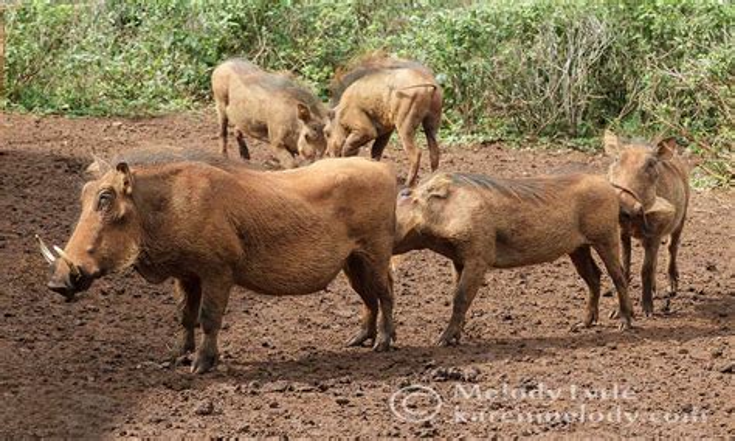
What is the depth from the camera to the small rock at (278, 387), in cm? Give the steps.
Opposite edges: (263, 386), (290, 386)
Real size across the view ≈ 11.9 cm
Size in pixels = 290 − 263 = 27 px
Focal length ≈ 2890 px
Depth = focal length × real size ÷ size in pixels = 2890 × 11.9 ÷ 27 = 1273.7 cm
